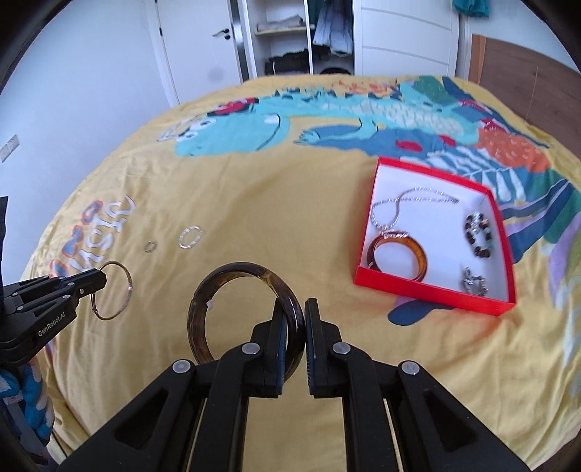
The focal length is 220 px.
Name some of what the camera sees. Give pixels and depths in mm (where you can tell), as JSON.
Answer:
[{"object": "bedspread", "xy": [254, 188], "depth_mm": 345}, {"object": "amber bangle", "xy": [398, 256]}, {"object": "red box", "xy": [432, 290], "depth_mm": 190}, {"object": "silver chain", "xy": [411, 199]}, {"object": "beaded bracelet", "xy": [479, 235]}, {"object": "dark bangle", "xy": [246, 308]}]

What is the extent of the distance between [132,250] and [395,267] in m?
0.39

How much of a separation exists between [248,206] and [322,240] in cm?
12.5

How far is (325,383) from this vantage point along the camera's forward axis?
65 millimetres

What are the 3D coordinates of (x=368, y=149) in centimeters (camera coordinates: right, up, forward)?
(14.2, 19.3, 39.2)

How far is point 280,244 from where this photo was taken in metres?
0.28

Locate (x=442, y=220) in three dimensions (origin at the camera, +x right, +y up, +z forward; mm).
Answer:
(214, 40, 274)

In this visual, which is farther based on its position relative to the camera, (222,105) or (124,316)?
(222,105)

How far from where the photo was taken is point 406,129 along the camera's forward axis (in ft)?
1.48

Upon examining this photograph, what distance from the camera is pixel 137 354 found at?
0.19 m

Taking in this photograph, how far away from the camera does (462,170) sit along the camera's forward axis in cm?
34.1

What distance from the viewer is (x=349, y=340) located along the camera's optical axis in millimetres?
197

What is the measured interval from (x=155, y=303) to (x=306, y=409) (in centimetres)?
21.5

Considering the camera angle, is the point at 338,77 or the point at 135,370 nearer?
the point at 135,370

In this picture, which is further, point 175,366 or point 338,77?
point 338,77

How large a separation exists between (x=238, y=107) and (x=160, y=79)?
1.97 metres

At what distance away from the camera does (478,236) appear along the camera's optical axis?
24.7cm

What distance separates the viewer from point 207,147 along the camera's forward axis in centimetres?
47.1
